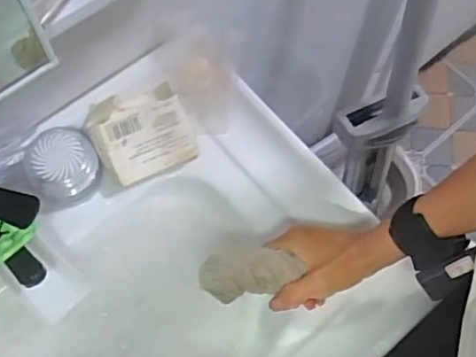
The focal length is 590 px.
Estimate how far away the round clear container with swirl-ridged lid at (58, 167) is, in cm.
59.9
